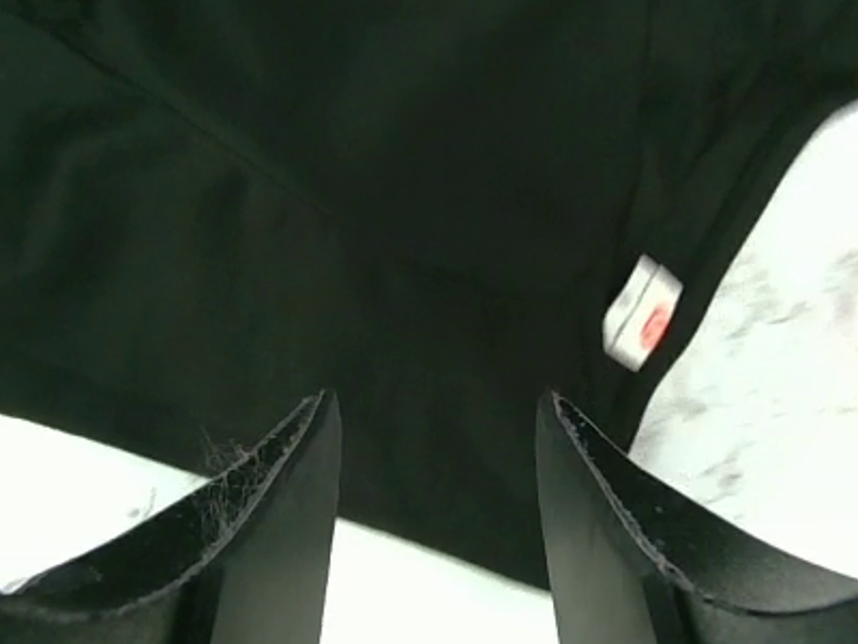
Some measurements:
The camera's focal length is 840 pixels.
- Under 20 cm from my fingertips to the black cloth near [196, 106]?
- yes
